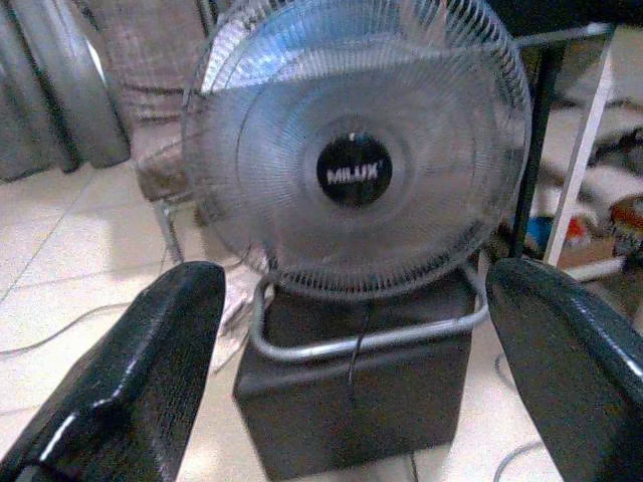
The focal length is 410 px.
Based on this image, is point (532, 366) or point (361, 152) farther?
point (361, 152)

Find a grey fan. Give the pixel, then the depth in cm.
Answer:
(357, 151), 47.4 cm

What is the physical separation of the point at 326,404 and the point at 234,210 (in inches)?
13.13

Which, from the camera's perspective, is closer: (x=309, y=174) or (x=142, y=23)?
(x=309, y=174)

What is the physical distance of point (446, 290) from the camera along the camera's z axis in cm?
68.7

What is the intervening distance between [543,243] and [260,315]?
72.4cm

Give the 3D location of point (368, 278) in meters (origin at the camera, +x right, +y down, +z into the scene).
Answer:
(0.064, 0.055, 0.596)

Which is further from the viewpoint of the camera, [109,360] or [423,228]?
[423,228]

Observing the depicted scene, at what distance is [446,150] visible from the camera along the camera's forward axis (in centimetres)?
49.8

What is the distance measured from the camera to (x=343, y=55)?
46.1cm

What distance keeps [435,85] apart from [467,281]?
0.355 metres

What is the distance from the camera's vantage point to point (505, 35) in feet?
1.502

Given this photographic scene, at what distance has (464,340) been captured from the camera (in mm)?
627

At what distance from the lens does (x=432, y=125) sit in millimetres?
486

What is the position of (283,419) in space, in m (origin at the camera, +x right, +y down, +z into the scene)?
(-0.062, 0.279, 0.641)

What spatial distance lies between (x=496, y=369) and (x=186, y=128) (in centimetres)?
80.5

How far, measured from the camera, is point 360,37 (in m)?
0.457

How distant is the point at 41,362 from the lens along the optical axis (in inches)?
42.00

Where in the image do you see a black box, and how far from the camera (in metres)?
[358,392], 0.633 metres
